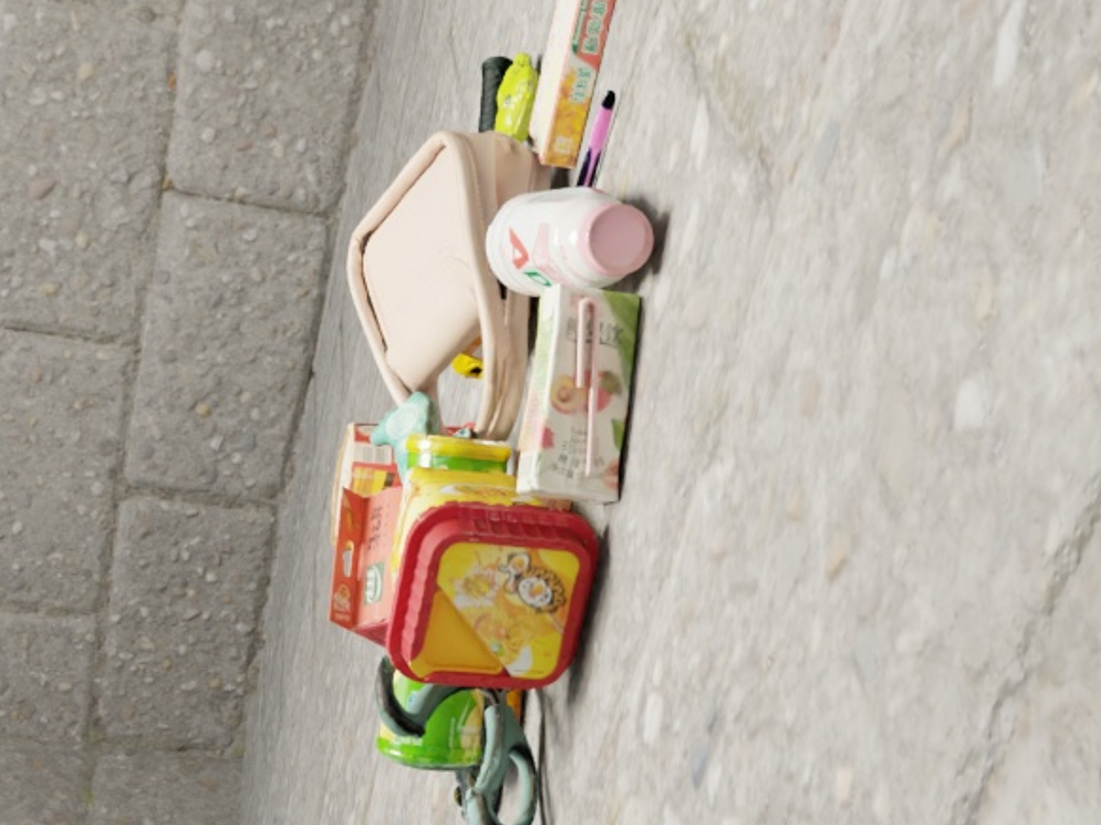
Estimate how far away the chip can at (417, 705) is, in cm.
115.4
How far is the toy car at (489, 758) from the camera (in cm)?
121.3
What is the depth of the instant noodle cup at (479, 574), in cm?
104.1
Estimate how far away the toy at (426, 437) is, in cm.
123.9
